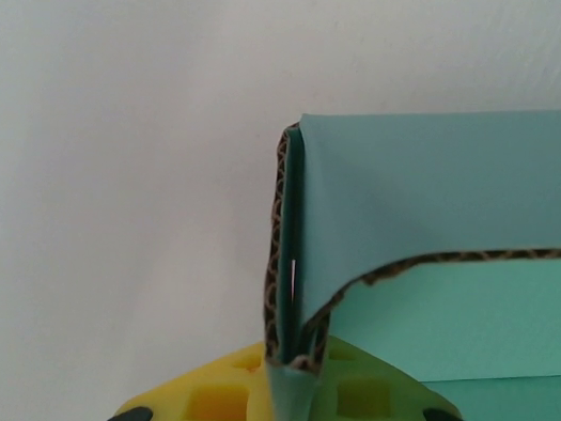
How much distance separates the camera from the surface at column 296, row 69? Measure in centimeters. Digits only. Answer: 16.7
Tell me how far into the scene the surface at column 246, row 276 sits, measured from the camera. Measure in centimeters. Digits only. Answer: 19.2
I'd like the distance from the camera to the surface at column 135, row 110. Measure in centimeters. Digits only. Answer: 19.1
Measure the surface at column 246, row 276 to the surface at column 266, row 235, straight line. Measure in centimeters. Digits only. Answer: 2.2
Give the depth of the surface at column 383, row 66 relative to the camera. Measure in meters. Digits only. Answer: 0.158
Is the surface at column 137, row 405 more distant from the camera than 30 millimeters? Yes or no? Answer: Yes
